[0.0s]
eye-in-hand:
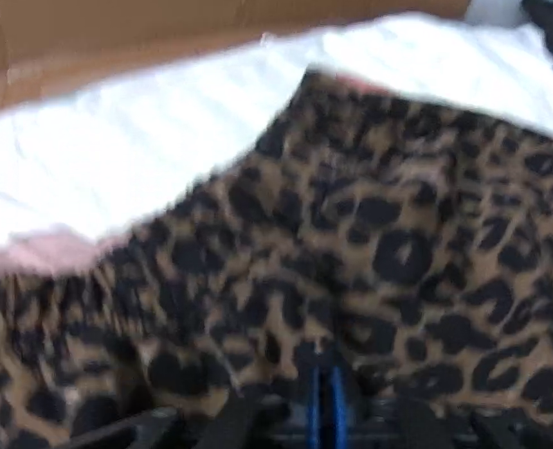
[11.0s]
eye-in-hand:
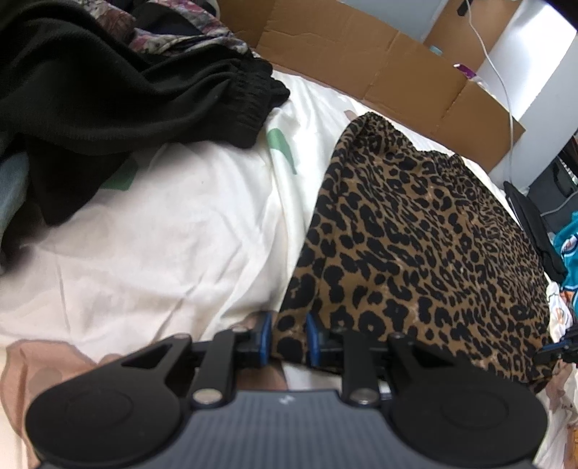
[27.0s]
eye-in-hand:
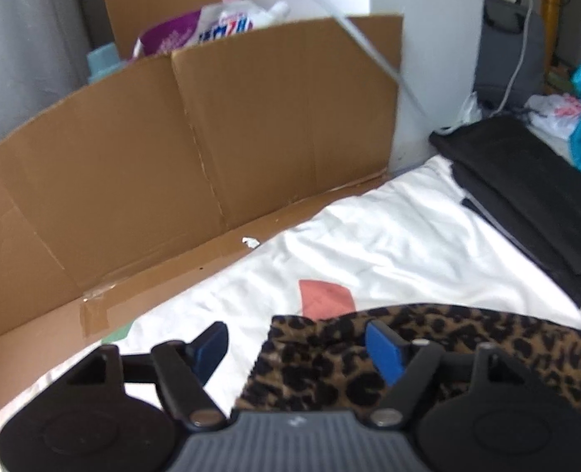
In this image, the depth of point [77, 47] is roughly 0.237 m.
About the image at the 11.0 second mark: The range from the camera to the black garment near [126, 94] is 0.139 m.
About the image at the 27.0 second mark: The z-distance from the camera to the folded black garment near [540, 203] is 0.283 m.
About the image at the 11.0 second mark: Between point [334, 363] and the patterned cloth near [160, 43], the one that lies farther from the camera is the patterned cloth near [160, 43].
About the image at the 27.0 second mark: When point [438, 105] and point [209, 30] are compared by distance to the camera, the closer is point [209, 30].
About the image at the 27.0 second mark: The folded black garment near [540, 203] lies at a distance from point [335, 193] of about 0.272 m.
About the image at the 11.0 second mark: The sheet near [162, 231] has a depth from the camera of 0.156 m.
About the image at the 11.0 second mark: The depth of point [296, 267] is 0.171 m.
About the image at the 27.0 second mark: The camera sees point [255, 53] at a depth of 0.258 m.
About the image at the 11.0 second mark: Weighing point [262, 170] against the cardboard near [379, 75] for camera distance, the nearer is point [262, 170].
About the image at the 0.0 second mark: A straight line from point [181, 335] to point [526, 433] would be 0.125 m long.
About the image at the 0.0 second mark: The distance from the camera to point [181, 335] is 0.169 m.
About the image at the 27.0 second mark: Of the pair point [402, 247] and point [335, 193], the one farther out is point [335, 193].
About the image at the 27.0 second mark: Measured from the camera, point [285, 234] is 0.329 m away.
